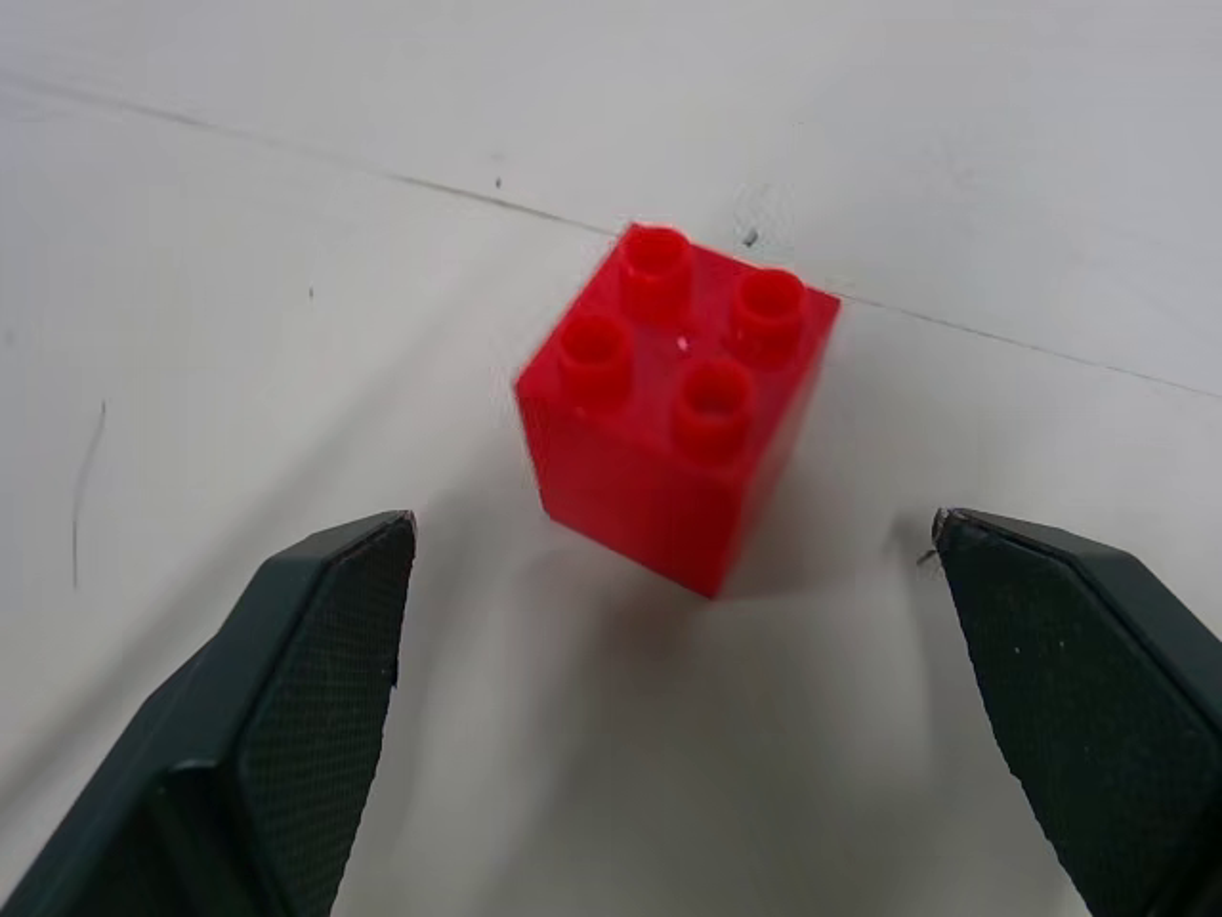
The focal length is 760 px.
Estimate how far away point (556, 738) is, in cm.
10.1
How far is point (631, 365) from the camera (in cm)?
8.8
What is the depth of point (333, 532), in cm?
8.8
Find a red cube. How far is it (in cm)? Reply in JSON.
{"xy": [663, 396], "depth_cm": 8.9}
